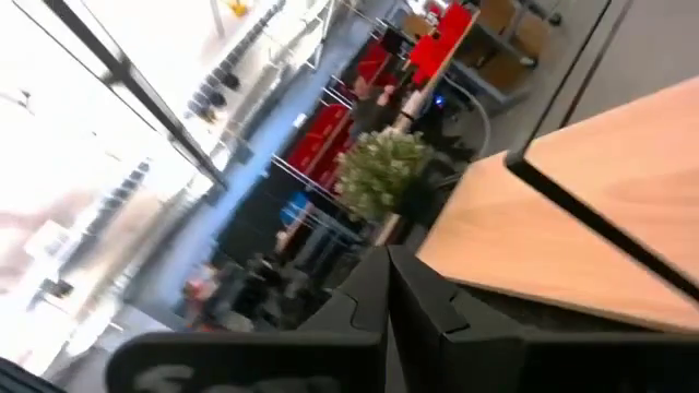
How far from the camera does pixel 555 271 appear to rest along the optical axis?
0.27m

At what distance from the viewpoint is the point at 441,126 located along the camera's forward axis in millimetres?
3615

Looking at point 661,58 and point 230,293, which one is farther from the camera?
point 661,58

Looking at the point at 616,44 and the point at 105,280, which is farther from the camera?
the point at 105,280

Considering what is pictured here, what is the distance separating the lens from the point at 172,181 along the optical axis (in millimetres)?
4163

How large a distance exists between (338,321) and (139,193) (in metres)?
4.50

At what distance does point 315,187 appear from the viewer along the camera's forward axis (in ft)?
14.20

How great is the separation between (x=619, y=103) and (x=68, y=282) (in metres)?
4.96

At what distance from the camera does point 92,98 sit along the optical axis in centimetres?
293.8

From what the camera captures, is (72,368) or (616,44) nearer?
(616,44)

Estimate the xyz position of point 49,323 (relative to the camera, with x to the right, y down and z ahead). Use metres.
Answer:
(-3.222, 1.343, 3.733)

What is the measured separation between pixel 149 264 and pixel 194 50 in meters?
2.50

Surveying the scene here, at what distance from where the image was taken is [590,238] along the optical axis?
10.03 inches

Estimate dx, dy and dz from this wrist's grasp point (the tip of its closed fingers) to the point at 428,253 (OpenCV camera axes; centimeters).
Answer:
(10.0, 6.1, 39.2)

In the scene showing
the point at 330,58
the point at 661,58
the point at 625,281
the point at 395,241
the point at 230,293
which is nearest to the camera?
the point at 625,281

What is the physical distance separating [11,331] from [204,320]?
2445 mm

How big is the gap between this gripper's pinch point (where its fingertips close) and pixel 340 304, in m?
0.04

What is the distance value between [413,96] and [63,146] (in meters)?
2.98

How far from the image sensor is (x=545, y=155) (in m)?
0.38

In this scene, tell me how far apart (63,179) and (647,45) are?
4.41 metres

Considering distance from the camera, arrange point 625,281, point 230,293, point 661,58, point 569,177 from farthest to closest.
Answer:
point 661,58, point 230,293, point 569,177, point 625,281

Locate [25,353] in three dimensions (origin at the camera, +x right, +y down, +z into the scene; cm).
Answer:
(-338.8, 161.5, 364.5)

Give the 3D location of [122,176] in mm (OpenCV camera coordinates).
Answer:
(-2371, -226, 3637)

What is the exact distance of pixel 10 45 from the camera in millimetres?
2287

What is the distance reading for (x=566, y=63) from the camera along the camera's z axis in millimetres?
2649

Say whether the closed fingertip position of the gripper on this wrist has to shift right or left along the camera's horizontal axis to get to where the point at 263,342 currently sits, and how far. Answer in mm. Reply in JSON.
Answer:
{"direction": "left", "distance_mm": 19}

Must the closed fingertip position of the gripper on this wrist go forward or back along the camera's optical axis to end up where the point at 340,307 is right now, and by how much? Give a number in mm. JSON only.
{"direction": "back", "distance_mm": 44}
